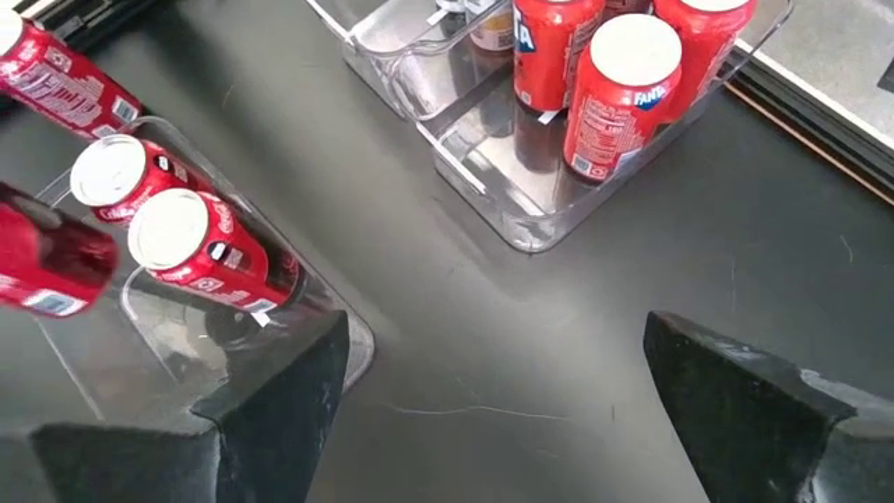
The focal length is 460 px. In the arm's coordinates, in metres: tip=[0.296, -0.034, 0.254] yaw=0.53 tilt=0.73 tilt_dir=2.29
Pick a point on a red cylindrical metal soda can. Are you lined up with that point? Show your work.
Red cylindrical metal soda can: pixel (57, 253)
Where the gripper would land if lowered straight down: (524, 396)
Gap right in the picture ~ -0.283 m
Gap up in the picture ~ 0.078 m
Picture right, in the arm's axes = (cos(yaw), sin(yaw)) = (cos(0.53), sin(0.53)) = (0.863, 0.506)
Picture up, in the arm's axes = (-sin(yaw), cos(yaw)) = (-0.506, 0.863)
Move = gap right * picture right + gap up * picture up = -0.283 * (0.863, 0.506) + 0.078 * (-0.506, 0.863) = (-0.284, -0.076) m
Goal = tip + move = (0.296, -0.034) + (-0.284, -0.076) = (0.012, -0.110) m
Distance to move = sqrt((-0.284)**2 + (-0.076)**2) = 0.294 m
Lined up (within 0.02 m)? 0.294 >= 0.02, so no
